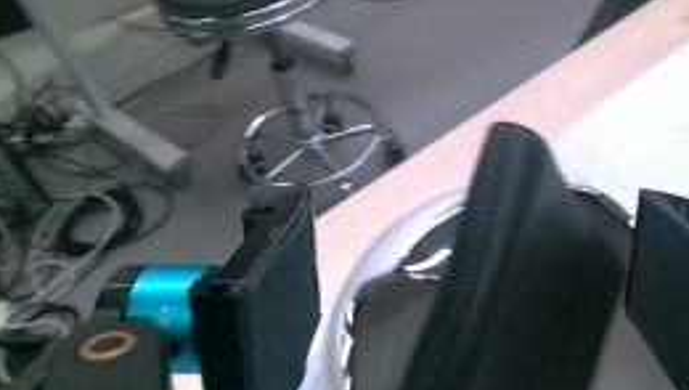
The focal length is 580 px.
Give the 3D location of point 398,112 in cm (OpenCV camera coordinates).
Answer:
(14.5, -21.1, 150.0)

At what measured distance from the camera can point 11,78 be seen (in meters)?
2.075

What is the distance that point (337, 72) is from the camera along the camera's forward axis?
167.5cm

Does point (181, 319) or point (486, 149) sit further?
point (486, 149)

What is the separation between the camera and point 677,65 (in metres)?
0.401

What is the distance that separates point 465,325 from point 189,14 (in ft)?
2.979

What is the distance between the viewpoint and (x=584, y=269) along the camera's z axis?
0.181 metres

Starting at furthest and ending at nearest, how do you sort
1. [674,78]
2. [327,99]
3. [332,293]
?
[327,99], [674,78], [332,293]

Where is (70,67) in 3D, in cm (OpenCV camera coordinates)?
(-66.9, -31.2, 154.7)

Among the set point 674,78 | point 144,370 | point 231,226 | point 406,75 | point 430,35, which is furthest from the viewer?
point 430,35

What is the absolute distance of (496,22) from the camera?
1725 mm

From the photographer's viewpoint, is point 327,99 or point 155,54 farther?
point 155,54

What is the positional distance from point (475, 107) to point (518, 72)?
7.34 inches

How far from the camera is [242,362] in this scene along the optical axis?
78 millimetres

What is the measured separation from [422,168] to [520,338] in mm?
255

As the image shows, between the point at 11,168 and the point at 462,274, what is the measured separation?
4.962ft

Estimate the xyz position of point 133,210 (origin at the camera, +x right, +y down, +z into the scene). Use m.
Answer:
(-0.481, 0.040, 1.414)

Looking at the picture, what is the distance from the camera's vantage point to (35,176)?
5.337 feet

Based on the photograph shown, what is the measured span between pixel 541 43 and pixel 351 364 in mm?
1606

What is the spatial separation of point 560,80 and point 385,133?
93.0cm

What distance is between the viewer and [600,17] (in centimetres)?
114.3

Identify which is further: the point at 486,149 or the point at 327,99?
the point at 327,99

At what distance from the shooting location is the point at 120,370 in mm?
67
